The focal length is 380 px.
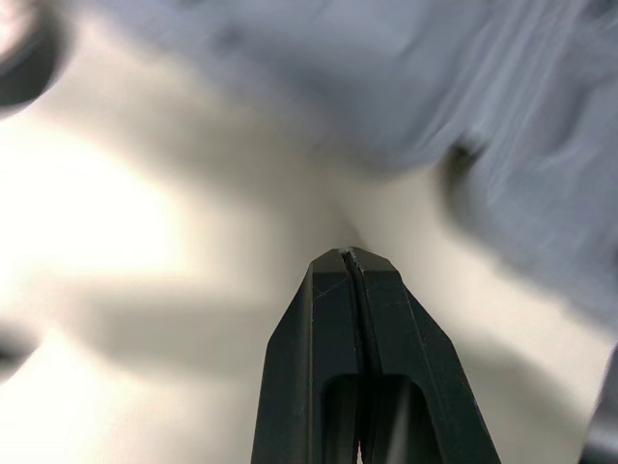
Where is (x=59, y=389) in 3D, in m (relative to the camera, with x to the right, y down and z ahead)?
(-0.059, 0.037, 0.087)

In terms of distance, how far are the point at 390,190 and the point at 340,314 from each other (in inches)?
2.01

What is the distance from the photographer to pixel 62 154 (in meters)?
0.097

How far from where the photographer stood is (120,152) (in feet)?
0.324

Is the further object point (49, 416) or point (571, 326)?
point (571, 326)

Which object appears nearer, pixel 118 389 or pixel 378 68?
pixel 118 389

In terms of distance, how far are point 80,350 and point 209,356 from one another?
30mm

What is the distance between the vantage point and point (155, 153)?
3.93 inches

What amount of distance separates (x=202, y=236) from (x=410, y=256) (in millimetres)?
57

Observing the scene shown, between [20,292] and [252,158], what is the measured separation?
6.5 centimetres

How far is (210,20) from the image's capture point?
102 millimetres

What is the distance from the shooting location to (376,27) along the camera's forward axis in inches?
4.43

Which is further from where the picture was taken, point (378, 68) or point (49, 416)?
point (378, 68)

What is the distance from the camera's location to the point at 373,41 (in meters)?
0.111

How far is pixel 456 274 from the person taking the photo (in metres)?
0.107

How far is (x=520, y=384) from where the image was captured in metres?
0.106

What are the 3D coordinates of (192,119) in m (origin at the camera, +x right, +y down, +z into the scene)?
(-0.032, -0.030, 0.101)

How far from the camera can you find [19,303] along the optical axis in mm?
89

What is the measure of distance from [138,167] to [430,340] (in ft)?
0.269

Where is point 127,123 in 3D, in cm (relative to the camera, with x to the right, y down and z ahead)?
(-4.8, -2.8, 10.0)

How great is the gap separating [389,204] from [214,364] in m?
0.062
